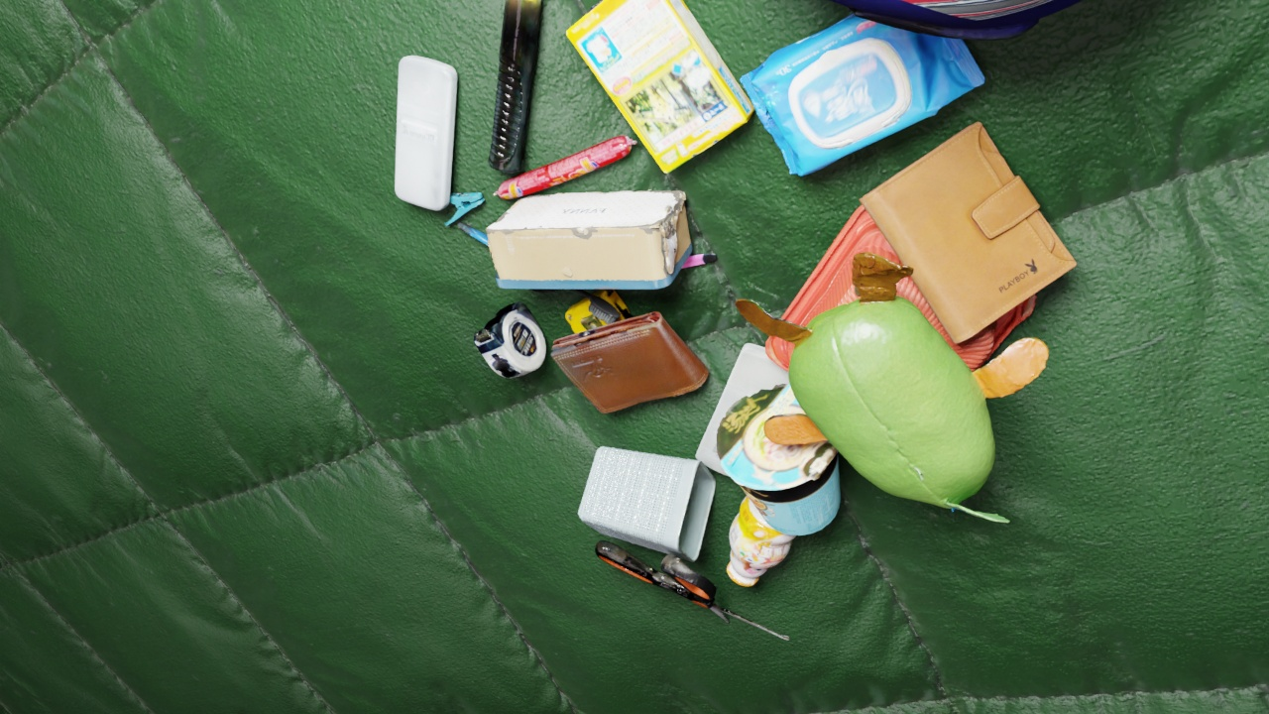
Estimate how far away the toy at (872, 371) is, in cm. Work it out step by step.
Edges: (737, 301), (1007, 522)
Physical size across the line of sight ≈ 26.1 cm
Apparent size = √((1007 − 737)² + (522 − 301)²) = 349 px
Focal length ≈ 910 px
Distance from the camera = focal length × physical size / apparent size = 910 × 26.1 / 349 = 68.1 cm
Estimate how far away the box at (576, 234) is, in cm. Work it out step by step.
Edges: (488, 239), (691, 240)
Physical size across the line of sight ≈ 17.9 cm
Apparent size = √((691 − 488)² + (240 − 239)²) = 203 px
Distance from the camera = focal length × physical size / apparent size = 910 × 17.9 / 203 = 80.2 cm
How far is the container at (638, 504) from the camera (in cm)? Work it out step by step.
Edges: (587, 479), (709, 515)
Physical size across the line of sight ≈ 12.9 cm
Apparent size = √((709 − 587)² + (515 − 479)²) = 127 px
Distance from the camera = focal length × physical size / apparent size = 910 × 12.9 / 127 = 92.4 cm
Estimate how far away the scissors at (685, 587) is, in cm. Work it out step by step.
Edges: (597, 544), (790, 638)
Physical size across the line of sight ≈ 22.6 cm
Apparent size = √((790 − 597)² + (638 − 544)²) = 215 px
Distance from the camera = focal length × physical size / apparent size = 910 × 22.6 / 215 = 95.7 cm
